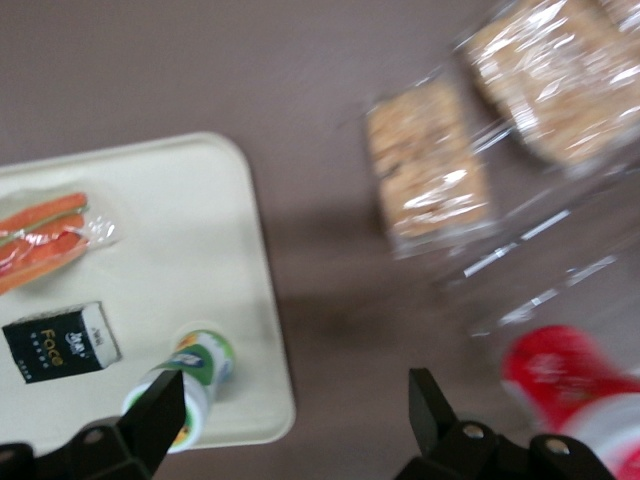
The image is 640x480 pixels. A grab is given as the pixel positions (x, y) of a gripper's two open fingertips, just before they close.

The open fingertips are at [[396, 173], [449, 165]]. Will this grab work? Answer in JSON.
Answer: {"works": false, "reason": "too_narrow"}

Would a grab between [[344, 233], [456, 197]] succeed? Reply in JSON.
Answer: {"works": false, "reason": "finger_hits_object"}

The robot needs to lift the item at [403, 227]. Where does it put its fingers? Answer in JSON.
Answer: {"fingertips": [[361, 180], [484, 150]]}

